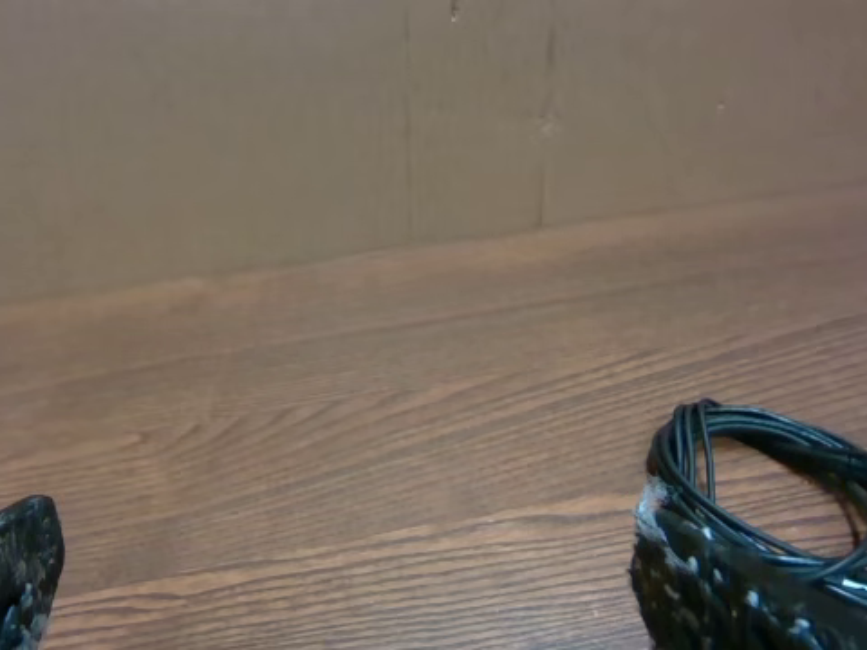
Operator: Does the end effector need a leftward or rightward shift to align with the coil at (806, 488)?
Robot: right
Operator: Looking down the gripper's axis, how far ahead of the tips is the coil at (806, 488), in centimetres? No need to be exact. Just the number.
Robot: 17
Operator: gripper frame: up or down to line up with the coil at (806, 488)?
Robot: down
